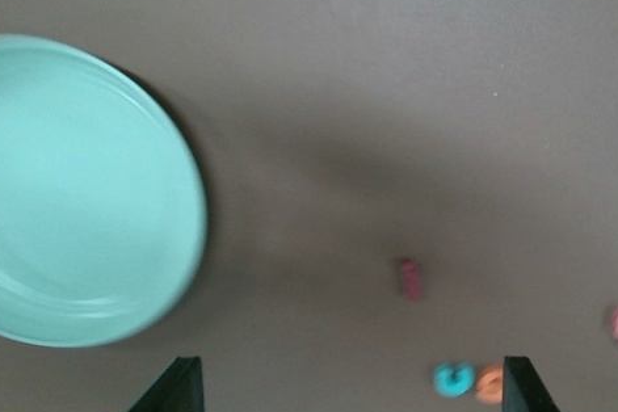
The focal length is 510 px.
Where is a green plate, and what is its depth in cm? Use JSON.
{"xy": [66, 190], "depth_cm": 33.7}
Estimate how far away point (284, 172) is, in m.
0.337
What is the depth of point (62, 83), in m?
0.319
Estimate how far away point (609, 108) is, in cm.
32.7
